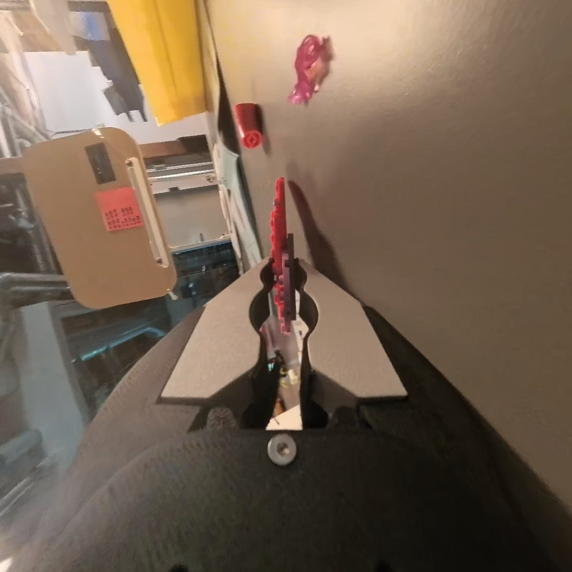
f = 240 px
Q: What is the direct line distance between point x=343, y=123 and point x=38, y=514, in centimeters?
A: My estimate is 397 cm.
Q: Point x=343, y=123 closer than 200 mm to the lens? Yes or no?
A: yes
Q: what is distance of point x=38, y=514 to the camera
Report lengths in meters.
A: Looks like 2.31 m.
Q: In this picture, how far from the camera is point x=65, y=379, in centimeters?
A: 241 cm or so.
